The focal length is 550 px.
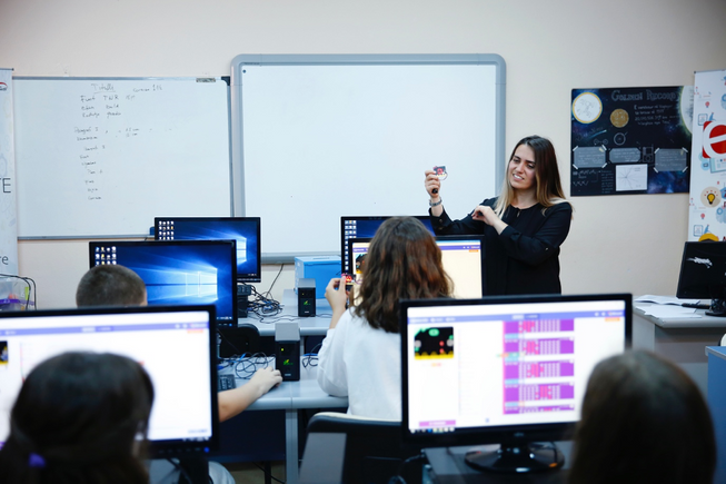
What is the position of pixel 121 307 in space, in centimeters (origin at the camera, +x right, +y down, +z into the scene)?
(-53, 14, 122)

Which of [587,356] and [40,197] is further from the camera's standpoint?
[40,197]

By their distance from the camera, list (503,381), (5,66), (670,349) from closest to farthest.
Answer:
(503,381), (670,349), (5,66)

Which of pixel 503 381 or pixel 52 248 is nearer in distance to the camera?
pixel 503 381

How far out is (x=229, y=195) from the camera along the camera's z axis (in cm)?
408

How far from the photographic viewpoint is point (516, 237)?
7.99 feet

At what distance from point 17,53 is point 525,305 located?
4099 millimetres

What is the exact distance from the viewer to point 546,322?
50.3 inches

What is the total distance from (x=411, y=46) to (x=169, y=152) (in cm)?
195

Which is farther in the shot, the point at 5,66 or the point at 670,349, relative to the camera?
the point at 5,66

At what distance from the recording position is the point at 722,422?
209cm

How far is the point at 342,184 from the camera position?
13.6ft

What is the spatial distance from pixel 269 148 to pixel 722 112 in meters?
3.36

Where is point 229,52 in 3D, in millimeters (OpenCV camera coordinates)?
(-964, -1365, 3992)

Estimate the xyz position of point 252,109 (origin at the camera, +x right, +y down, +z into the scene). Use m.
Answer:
(-0.80, -0.96, 4.03)

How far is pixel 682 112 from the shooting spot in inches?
169

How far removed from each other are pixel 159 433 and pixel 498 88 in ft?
11.9

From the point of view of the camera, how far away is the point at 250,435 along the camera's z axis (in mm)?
2748

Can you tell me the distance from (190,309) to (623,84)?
13.4 ft

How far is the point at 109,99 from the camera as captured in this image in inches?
155

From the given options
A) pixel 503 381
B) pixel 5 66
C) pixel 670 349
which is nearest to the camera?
pixel 503 381

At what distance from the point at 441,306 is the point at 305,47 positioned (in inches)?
128

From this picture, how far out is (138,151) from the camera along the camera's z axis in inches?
157
